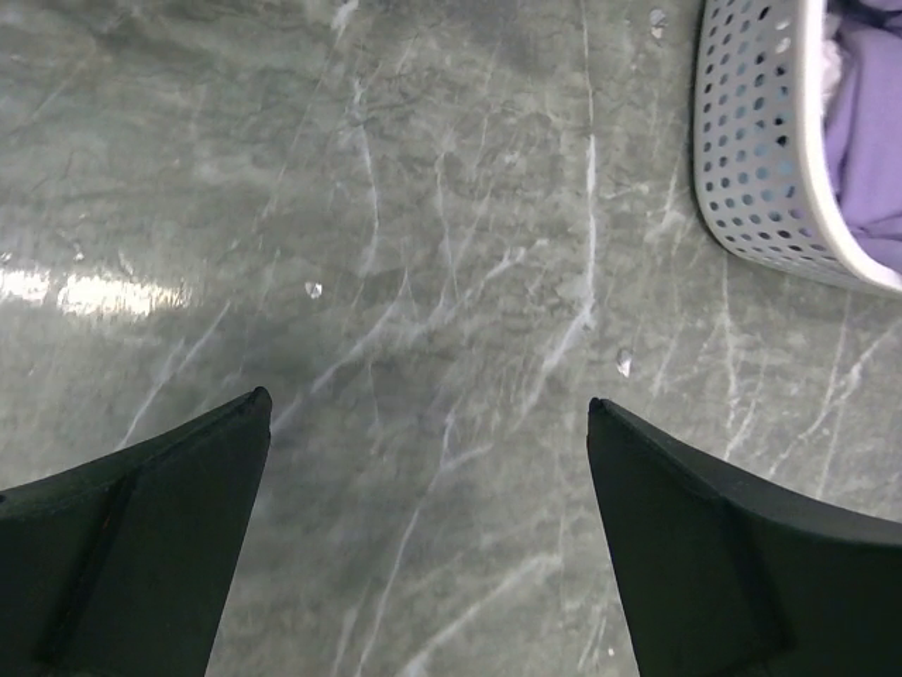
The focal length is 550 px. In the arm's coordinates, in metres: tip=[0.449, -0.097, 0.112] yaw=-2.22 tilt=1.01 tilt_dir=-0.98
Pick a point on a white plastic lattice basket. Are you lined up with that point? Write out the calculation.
White plastic lattice basket: pixel (763, 182)
Spot straight below the gripper: (330, 392)
Error right in the picture ≈ 0.197 m
Error up in the picture ≈ 0.106 m
Picture right, in the arm's axes = (cos(yaw), sin(yaw)) = (cos(-2.22), sin(-2.22)) = (-0.605, -0.797)
Picture up, in the arm's axes = (-sin(yaw), cos(yaw)) = (0.797, -0.605)
Move = error right * picture right + error up * picture up = 0.197 * (-0.605, -0.797) + 0.106 * (0.797, -0.605) = (-0.035, -0.221) m
New position = tip + move = (0.449, -0.097) + (-0.035, -0.221) = (0.414, -0.318) m
Length of the move = sqrt((-0.035)^2 + (-0.221)^2) = 0.224 m
Lined up (within 0.02 m)? 0.224 >= 0.02, so no
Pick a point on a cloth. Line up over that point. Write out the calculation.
Cloth: pixel (863, 126)
Spot straight below the gripper: (330, 392)
Error right in the picture ≈ 0.268 m
Error up in the picture ≈ 0.146 m
Picture right, in the arm's axes = (cos(yaw), sin(yaw)) = (cos(-2.22), sin(-2.22)) = (-0.605, -0.797)
Picture up, in the arm's axes = (-sin(yaw), cos(yaw)) = (0.797, -0.605)
Move = error right * picture right + error up * picture up = 0.268 * (-0.605, -0.797) + 0.146 * (0.797, -0.605) = (-0.046, -0.302) m
New position = tip + move = (0.449, -0.097) + (-0.046, -0.302) = (0.403, -0.399) m
Length of the move = sqrt((-0.046)^2 + (-0.302)^2) = 0.305 m
Lined up before the move (within 0.02 m)? 0.305 >= 0.02, so no
